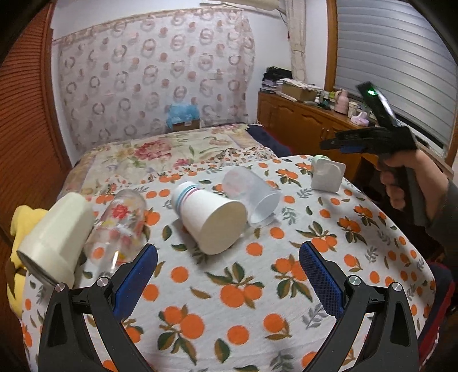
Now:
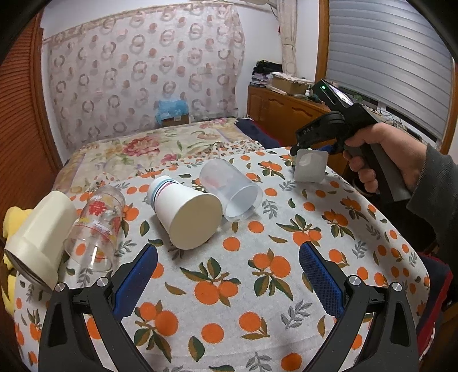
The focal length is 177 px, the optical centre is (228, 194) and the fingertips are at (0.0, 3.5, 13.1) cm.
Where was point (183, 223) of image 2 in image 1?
[212, 229]
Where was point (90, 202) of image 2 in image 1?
[113, 205]
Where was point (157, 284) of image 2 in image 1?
[182, 287]
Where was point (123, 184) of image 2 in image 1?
[142, 188]
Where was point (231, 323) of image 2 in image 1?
[256, 324]
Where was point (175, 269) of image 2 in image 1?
[200, 273]
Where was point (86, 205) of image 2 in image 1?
[108, 208]
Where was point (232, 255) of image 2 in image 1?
[255, 260]
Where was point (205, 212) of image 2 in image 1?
[232, 218]
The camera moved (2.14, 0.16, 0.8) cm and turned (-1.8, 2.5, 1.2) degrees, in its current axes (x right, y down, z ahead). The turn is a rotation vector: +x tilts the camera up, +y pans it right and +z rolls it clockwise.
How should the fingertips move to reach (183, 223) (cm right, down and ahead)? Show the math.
In image 1: (212, 229)
Lens distortion: small
With the camera's turn undone = (212, 229) rotated by (1.8, -2.5, -1.2) degrees = (205, 224)
Parallax in x = 205 - 183 = 22 px
Pixels from centre = 205 - 228 = -23 px
Depth = (focal length * move right - pixels from centre * move ahead) / parallax = (177 * 2.14 - (-23) * 0.8) / 22 = (378.78 - (-18.4)) / 22 = 397.18 / 22 = 18.1 cm
Right of the camera: about -4.8 cm
Down from the camera: about 3.1 cm
Offset = (right, down, depth) - fingertips = (-4.8, 3.1, 18.1) - (0.0, 3.5, 13.1) = (-4.8, -0.4, 5.0) cm
Between the fingers? no
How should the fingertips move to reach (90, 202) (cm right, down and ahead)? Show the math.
In image 1: (113, 205)
Lens distortion: too large to triangulate
Estimated depth: about 17.2 cm
Right of the camera: about -17.3 cm
Down from the camera: about 1.0 cm
Offset = (right, down, depth) - fingertips = (-17.3, 1.0, 17.2) - (0.0, 3.5, 13.1) = (-17.3, -2.5, 4.1) cm
Between the fingers? no
